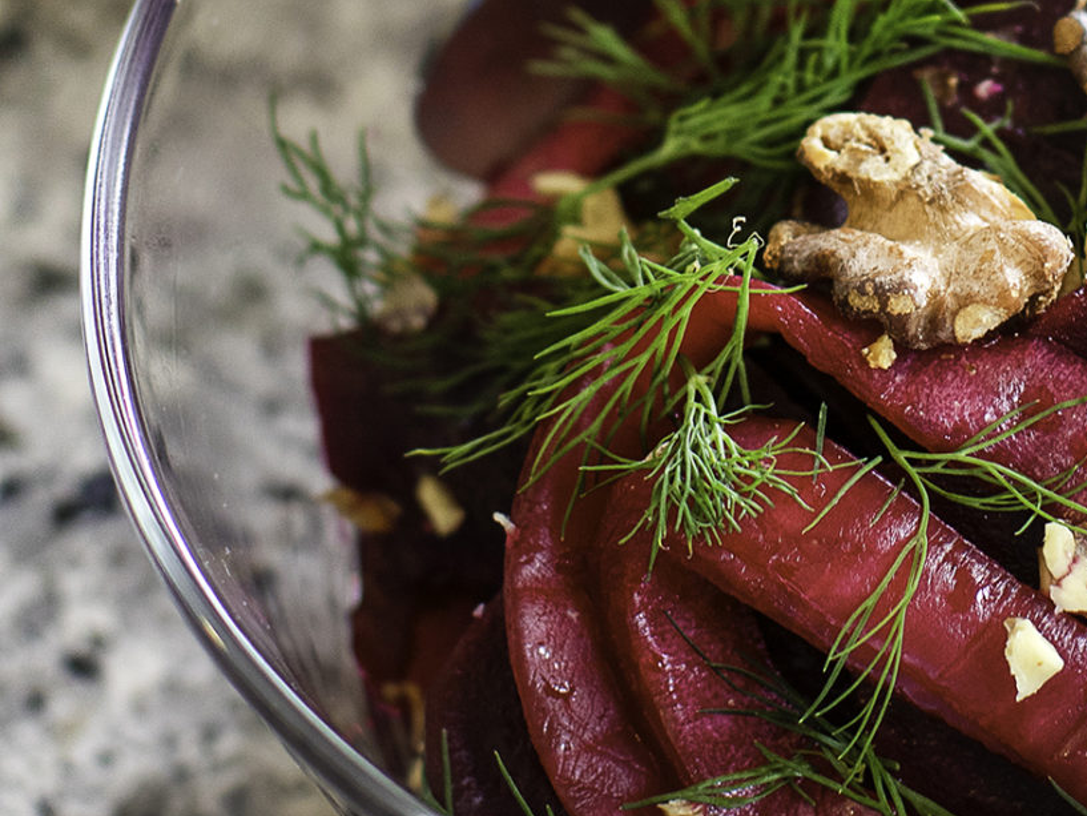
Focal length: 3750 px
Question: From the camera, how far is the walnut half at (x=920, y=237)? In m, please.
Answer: The depth is 0.218 metres.

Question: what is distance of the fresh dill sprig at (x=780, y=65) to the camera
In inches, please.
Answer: The fresh dill sprig at (x=780, y=65) sits about 9.3 inches away.

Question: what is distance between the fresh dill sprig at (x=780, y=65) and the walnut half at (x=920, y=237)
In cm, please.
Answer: Estimated: 2.2 centimetres.

